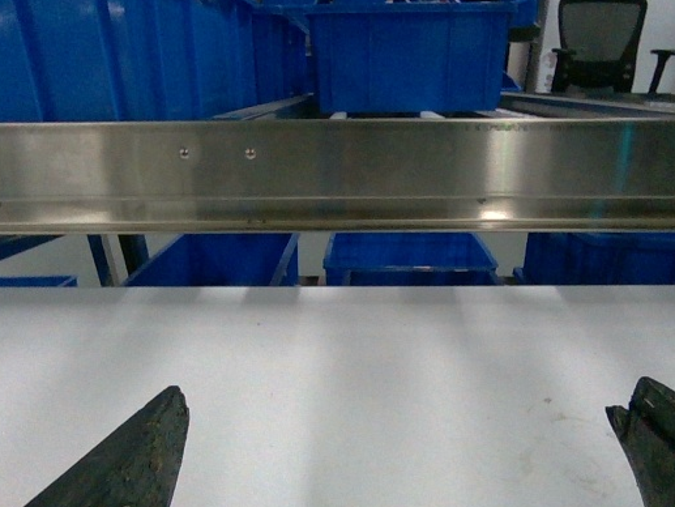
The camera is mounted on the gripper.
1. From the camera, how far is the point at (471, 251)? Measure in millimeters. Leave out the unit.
1495
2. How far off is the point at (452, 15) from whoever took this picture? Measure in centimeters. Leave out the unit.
90.6
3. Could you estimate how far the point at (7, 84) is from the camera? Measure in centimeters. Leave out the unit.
48.5
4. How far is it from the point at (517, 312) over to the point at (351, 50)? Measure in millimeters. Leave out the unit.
601
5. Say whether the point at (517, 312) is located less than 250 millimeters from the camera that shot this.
no
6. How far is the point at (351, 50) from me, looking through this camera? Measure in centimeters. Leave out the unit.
92.9
